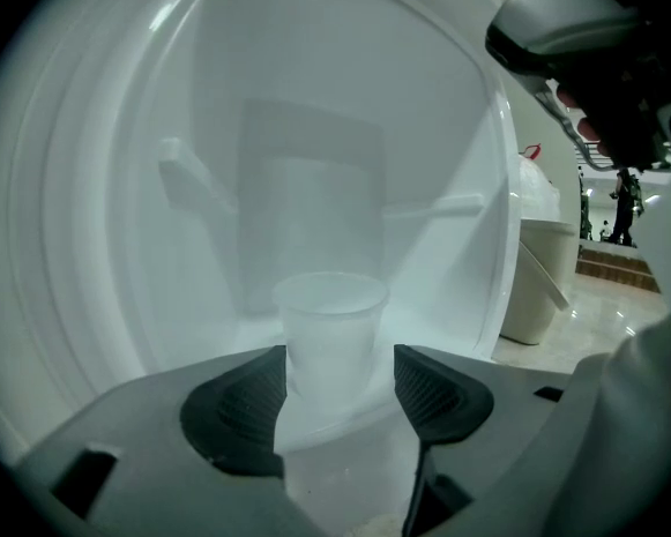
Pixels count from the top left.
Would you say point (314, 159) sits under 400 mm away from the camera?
yes
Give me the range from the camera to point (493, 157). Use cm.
12.0 cm
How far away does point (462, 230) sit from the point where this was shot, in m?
0.168 m
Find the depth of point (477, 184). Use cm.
14.3 cm
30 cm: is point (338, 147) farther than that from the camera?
no
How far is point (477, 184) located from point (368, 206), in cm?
14.3 cm
